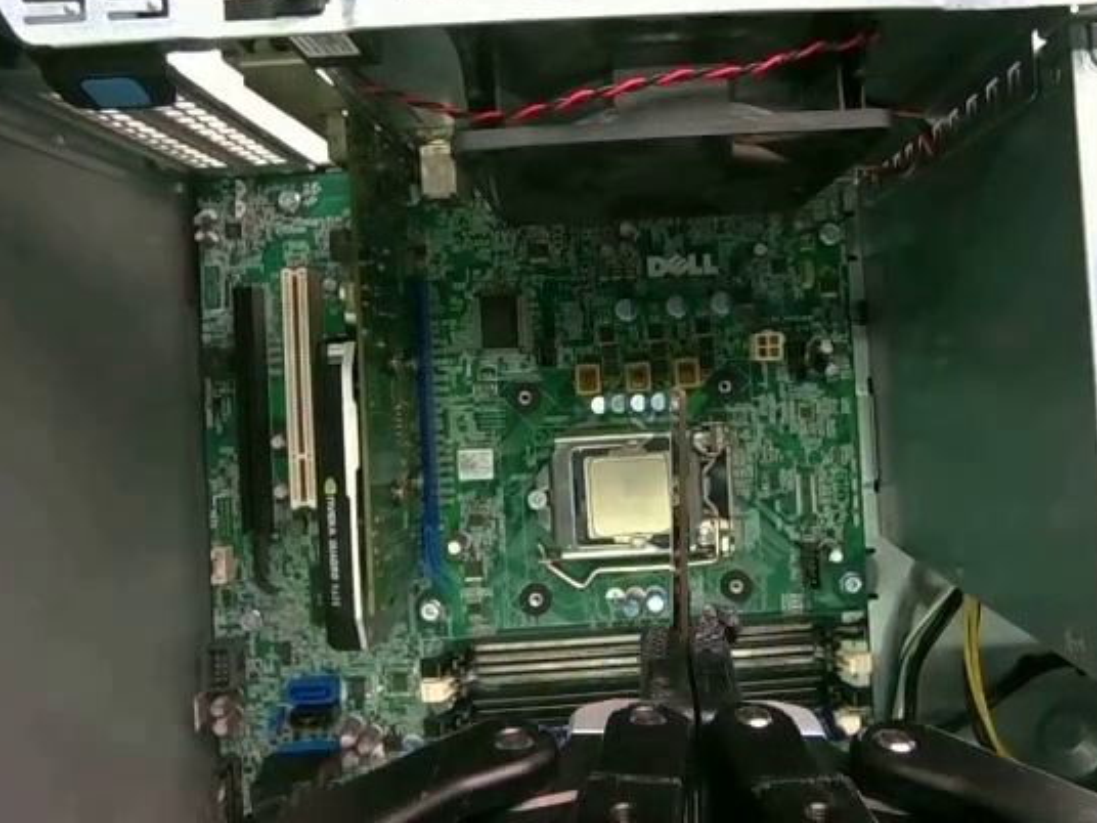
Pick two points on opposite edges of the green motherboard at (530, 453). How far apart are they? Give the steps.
Real span ≈ 24.3 cm
Opposite edges: (207, 453), (856, 453)
Apparent span = 856 - 207 = 649 px
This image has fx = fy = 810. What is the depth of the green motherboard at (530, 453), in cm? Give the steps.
Depth = focal length * real span / apparent span = 810 * 24.3 / 649 = 30.3 cm
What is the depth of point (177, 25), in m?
0.148
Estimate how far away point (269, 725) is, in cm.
29.5
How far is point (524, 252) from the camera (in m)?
0.306
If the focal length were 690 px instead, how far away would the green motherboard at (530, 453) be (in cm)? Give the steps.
Depth = focal length * real span / apparent span = 690 * 24.3 / 649 = 25.8 cm
